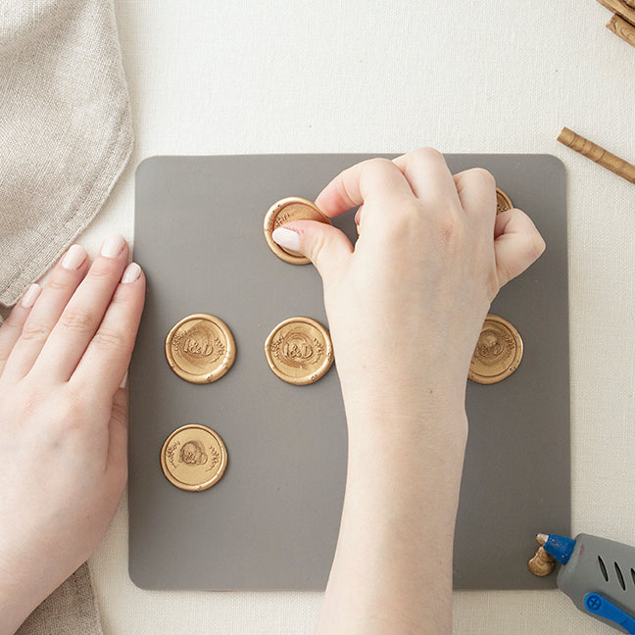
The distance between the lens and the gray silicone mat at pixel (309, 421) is 400 mm.
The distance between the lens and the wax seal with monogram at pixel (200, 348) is 401 mm.
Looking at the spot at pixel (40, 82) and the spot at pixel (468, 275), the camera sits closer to the spot at pixel (468, 275).
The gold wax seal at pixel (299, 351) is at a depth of 399 mm.
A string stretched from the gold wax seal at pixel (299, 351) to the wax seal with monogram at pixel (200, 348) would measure 42 mm.
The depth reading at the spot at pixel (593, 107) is 416 mm.
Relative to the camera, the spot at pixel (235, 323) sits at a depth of 403 mm.
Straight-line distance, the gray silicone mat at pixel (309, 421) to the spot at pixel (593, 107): 187 mm.
